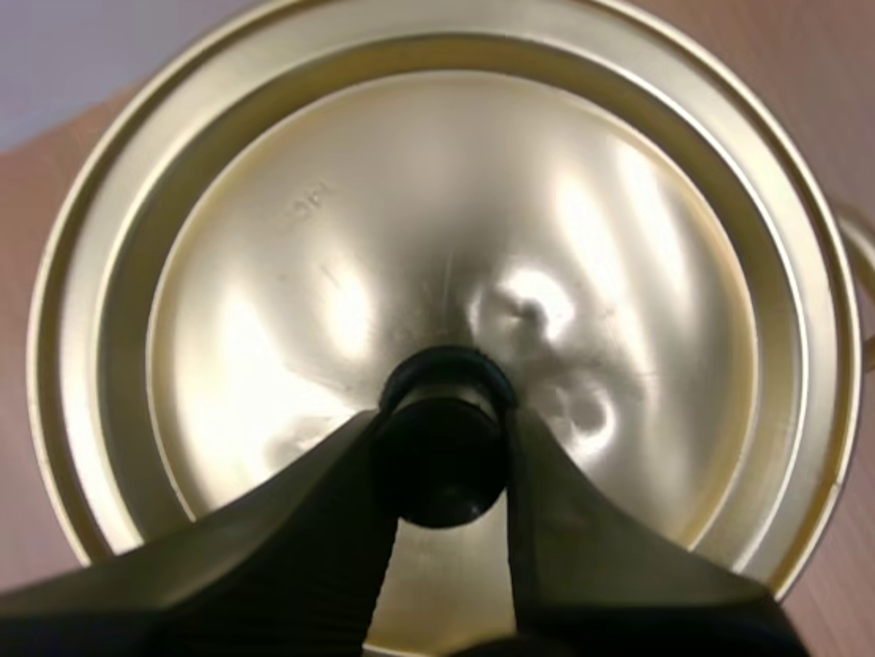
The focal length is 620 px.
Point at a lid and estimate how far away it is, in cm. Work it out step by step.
Location: (405, 160)
Endpoints: (47, 250), (850, 289)
Size in the image = sqrt((850 - 47)^2 + (289 - 250)^2) = 804 px
Real size ≈ 17.6 cm
Depth = focal length * real size / size in the image = 620 * 17.6 / 804 = 13.6 cm
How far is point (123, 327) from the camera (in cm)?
14.0
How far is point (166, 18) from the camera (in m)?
0.257
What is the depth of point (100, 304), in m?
0.136
